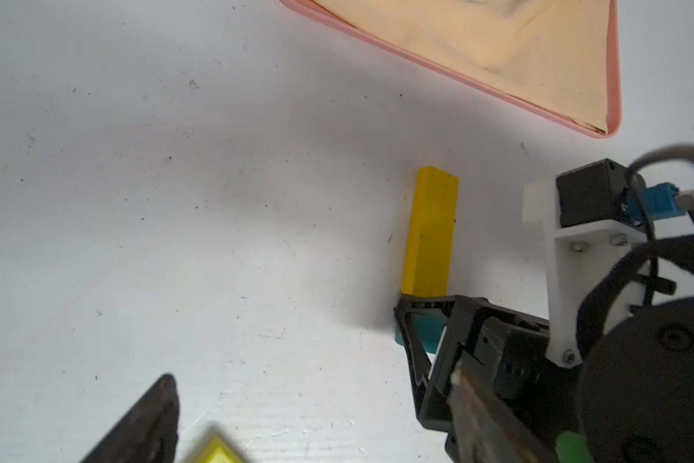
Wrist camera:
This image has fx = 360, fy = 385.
Tell me the distance from the viewpoint to the yellow block seen at (429, 236). In mm, please. Digits only.
259
Figure out whether the teal block seen at (425, 339) lies left or right of the hand.
right
Do I correct left or right to get aligned with the yellow block seen at (429, 236)?
right
Determine if the end effector, advanced 200 mm along its pointing direction, would still be short of the teal block seen at (425, 339). True or false?
false
